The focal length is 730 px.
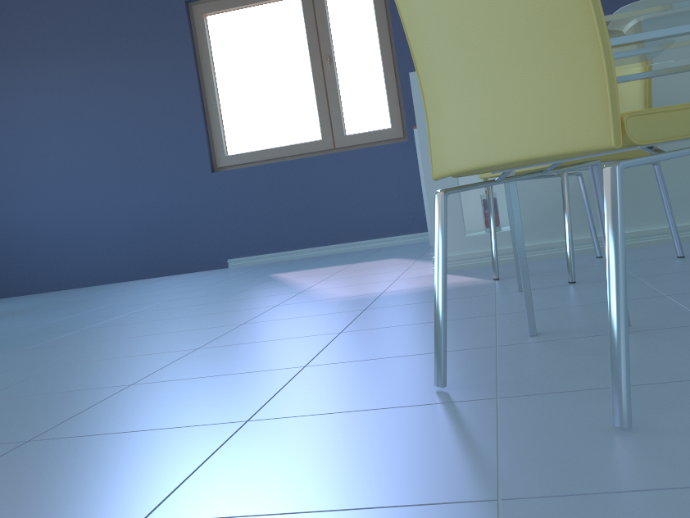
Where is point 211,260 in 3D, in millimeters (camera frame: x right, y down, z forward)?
(-991, 8, 5433)

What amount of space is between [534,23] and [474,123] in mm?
173

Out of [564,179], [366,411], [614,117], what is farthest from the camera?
[564,179]

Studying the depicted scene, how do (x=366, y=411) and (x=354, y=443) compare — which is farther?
(x=366, y=411)

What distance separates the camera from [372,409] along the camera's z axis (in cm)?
111

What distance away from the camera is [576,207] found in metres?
2.77

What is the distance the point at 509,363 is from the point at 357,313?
0.90 metres

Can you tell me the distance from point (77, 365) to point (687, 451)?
1.58m

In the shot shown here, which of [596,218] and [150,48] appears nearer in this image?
[596,218]

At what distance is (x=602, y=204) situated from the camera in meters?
1.35

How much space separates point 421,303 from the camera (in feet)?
6.97

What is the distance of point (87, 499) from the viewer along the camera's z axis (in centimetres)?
90

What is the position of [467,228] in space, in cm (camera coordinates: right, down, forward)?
(54, -14, 321)

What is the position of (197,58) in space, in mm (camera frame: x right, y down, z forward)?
(-1088, -1483, 5370)

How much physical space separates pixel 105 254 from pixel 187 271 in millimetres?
675

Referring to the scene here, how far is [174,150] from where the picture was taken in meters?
5.41

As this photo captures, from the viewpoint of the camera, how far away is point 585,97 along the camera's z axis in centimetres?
87

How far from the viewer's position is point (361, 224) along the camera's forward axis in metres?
5.18

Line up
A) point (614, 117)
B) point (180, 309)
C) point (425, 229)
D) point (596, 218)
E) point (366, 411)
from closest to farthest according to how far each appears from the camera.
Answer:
point (614, 117) < point (366, 411) < point (596, 218) < point (180, 309) < point (425, 229)

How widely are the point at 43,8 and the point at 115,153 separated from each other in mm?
1232

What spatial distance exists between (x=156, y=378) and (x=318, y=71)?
3.92 metres

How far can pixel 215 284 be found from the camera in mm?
3994
